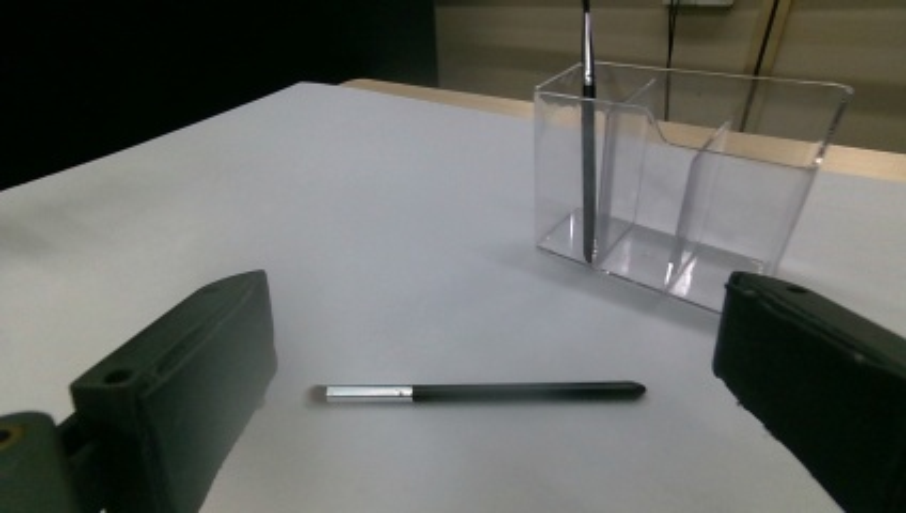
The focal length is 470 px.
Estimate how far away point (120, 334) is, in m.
0.27
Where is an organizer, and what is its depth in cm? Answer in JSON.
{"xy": [712, 140], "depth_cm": 21.4}
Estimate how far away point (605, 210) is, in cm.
24.7
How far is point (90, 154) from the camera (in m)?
0.76
